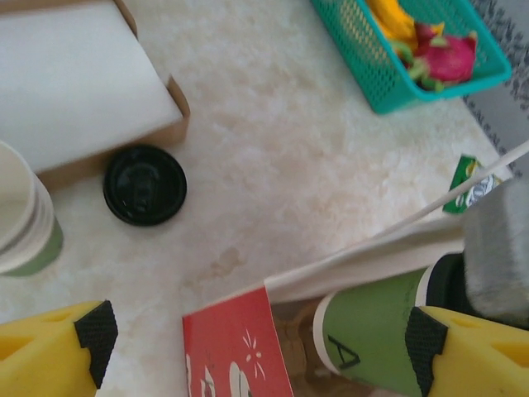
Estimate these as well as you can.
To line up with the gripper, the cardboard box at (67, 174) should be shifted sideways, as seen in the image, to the right.
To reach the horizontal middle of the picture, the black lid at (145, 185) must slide right.
